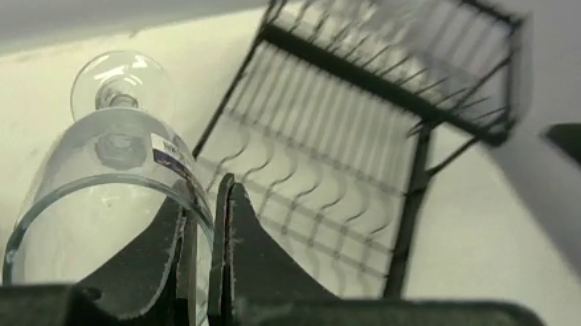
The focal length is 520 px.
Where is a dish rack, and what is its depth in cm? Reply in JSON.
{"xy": [324, 186], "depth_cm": 68.0}
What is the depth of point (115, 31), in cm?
75.8
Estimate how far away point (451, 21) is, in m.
0.86
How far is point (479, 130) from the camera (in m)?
0.49
